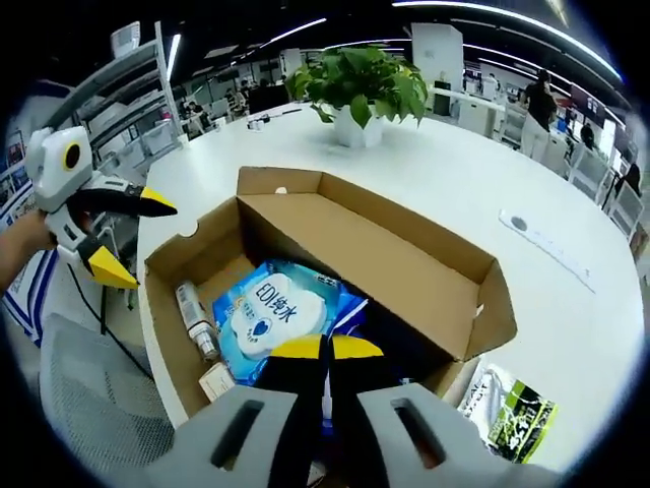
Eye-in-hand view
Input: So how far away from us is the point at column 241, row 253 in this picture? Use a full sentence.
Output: The range from the camera to the point at column 241, row 253 is 29.9 centimetres.
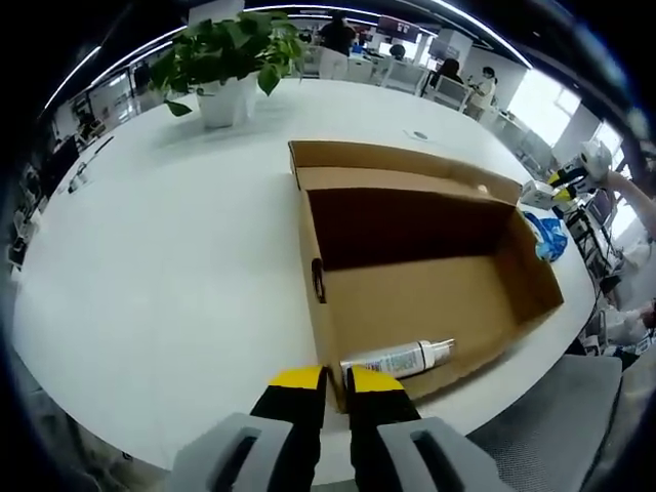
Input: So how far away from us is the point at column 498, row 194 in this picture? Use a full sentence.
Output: The range from the camera to the point at column 498, row 194 is 25.2 centimetres.
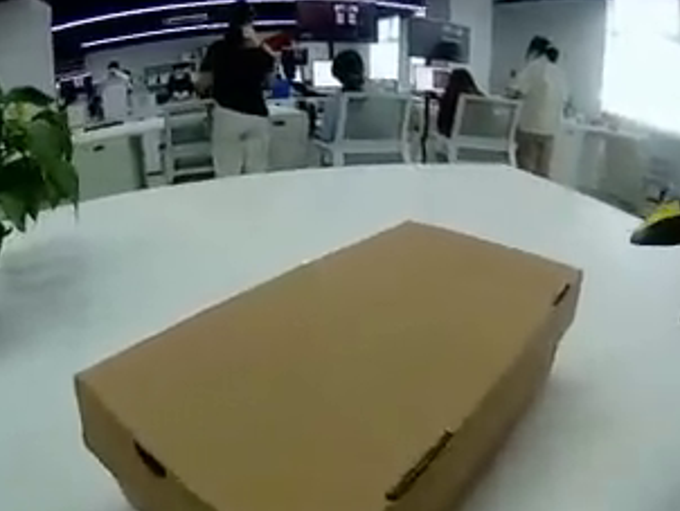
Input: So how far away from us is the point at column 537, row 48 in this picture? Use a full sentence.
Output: The range from the camera to the point at column 537, row 48 is 305.2 centimetres.
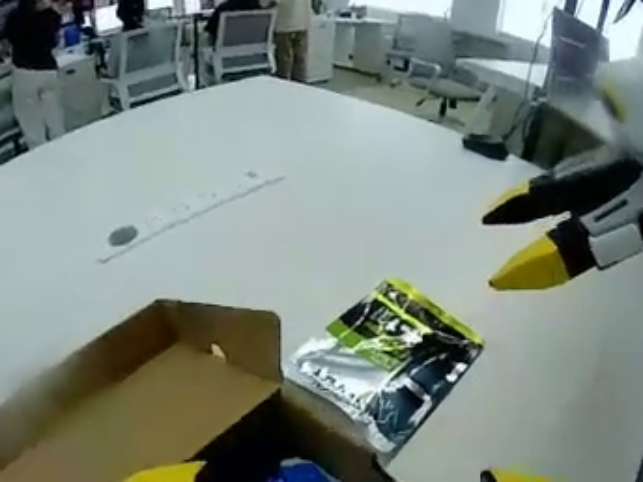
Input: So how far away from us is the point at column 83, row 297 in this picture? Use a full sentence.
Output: The range from the camera to the point at column 83, row 297 is 36.9 centimetres.
